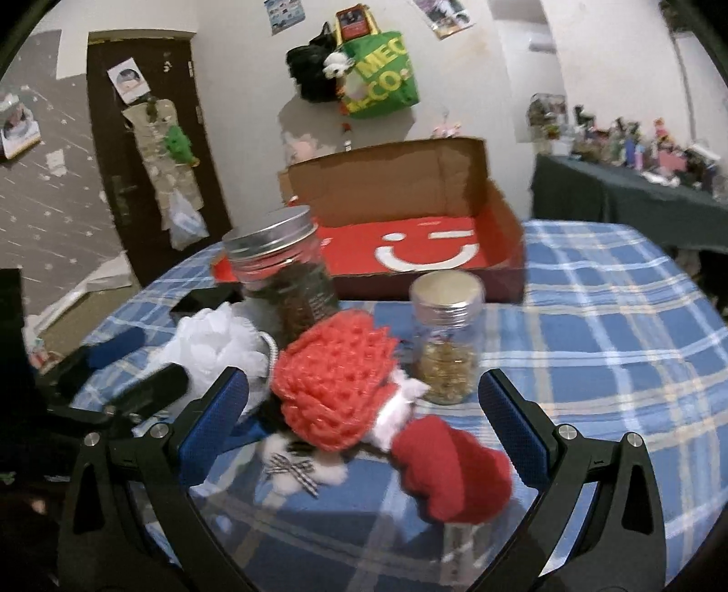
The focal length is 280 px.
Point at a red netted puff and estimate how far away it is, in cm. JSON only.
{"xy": [332, 385], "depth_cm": 11.8}
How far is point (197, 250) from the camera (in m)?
1.436
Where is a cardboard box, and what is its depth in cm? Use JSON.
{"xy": [421, 177], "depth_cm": 43.3}
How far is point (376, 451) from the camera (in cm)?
14.5
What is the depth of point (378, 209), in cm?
48.4
